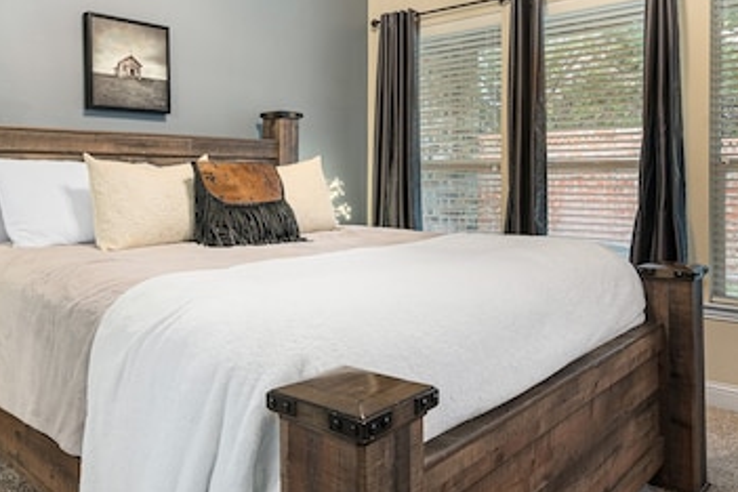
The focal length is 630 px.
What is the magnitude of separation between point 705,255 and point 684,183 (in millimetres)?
382

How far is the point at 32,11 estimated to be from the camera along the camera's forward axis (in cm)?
272

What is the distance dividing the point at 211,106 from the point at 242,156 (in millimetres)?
371

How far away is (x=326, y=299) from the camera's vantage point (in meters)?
1.39

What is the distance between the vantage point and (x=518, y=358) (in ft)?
5.17

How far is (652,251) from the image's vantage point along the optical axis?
11.5ft

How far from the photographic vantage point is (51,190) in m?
2.42

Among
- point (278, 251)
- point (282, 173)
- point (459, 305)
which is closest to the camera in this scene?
point (459, 305)

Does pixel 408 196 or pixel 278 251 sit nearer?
pixel 278 251

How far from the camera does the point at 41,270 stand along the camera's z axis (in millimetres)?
1876

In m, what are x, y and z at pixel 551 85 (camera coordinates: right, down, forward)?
(1.09, -0.98, 3.90)

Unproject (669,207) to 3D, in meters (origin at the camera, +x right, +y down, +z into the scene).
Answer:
(1.50, -0.21, 3.40)

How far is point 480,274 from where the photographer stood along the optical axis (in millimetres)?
1772

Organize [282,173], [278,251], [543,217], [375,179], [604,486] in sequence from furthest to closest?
1. [375,179]
2. [543,217]
3. [282,173]
4. [278,251]
5. [604,486]

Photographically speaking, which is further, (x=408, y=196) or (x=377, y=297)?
(x=408, y=196)

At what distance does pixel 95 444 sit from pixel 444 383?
760 mm

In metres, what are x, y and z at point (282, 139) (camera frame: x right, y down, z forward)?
(-0.54, -0.66, 3.81)

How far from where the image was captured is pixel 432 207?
14.9 feet

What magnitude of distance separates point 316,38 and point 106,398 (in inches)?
134

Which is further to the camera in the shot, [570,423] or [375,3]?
[375,3]

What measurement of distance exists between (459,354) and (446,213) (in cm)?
313

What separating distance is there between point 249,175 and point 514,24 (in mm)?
2038

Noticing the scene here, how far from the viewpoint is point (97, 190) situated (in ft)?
7.76
